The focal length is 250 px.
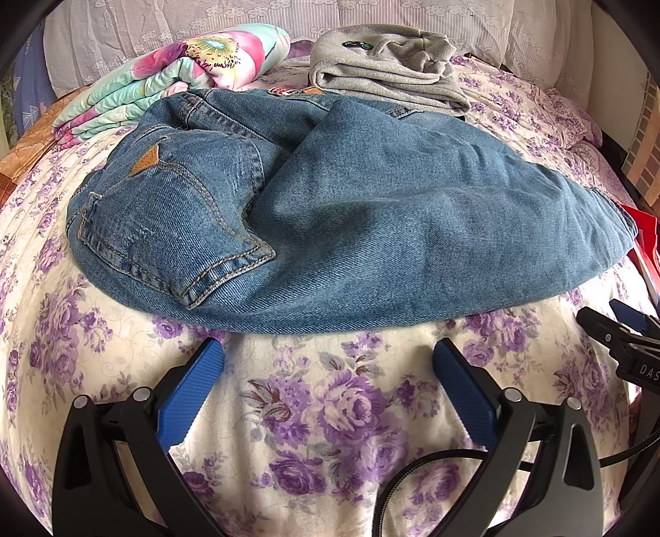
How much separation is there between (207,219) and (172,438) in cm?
8.2

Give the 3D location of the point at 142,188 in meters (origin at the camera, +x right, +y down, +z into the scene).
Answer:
(-0.086, -0.038, 0.090)

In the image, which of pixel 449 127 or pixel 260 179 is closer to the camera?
pixel 260 179

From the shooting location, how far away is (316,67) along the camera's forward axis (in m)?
0.240

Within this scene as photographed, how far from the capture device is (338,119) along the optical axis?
12.6 centimetres

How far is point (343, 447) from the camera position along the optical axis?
78 millimetres

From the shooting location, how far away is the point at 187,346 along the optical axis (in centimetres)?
9.7

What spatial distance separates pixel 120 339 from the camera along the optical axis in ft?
0.284

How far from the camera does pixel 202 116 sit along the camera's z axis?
141 millimetres

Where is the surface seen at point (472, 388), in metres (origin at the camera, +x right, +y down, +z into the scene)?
(0.050, 0.041, 0.070)

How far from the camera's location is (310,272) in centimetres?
9.3

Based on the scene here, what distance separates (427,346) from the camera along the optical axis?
10.4 centimetres

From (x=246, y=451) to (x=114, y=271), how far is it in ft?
0.322

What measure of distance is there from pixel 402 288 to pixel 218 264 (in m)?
0.073

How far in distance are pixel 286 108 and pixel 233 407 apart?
0.176m

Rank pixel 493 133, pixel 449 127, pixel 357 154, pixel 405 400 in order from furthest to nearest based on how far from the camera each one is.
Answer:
pixel 493 133 → pixel 449 127 → pixel 357 154 → pixel 405 400

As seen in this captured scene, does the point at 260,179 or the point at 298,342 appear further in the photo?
the point at 260,179

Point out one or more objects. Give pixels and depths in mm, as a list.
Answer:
- folded flowered pink-and-teal blanket [177, 79]: 223 mm
- purple-flowered sheet [338, 413]: 86 mm
